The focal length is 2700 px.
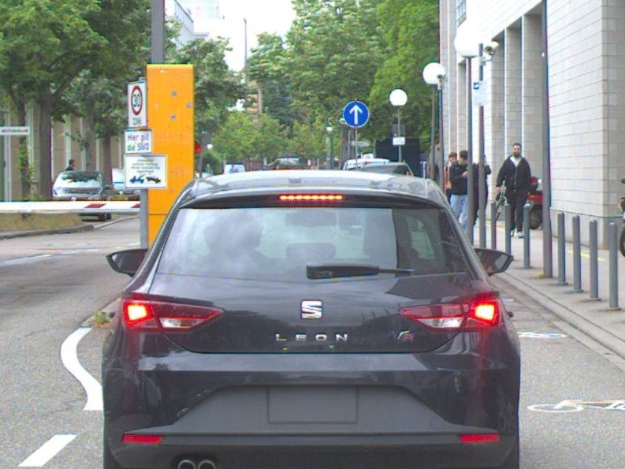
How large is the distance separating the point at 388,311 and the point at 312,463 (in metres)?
0.65

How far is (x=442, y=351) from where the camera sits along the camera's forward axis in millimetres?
10419

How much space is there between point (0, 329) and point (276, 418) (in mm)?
13822

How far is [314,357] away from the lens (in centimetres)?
1037

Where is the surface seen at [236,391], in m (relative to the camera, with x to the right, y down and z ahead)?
(-0.29, 0.59, 10.34)

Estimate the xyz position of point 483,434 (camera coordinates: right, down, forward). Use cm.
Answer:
(66, 77, 1043)

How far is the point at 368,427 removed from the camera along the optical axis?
1037cm

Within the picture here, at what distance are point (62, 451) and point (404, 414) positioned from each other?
13.5 feet

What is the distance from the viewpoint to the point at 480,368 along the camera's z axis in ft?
34.5

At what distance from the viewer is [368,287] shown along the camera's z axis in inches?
413

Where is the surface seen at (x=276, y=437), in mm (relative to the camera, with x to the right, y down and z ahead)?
(-136, 760, 10208)

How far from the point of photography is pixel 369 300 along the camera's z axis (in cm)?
1045

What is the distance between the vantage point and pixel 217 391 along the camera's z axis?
1037 cm

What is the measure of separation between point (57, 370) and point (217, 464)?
9003 millimetres

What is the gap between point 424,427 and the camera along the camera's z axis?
10378 mm

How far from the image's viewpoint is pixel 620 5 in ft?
145
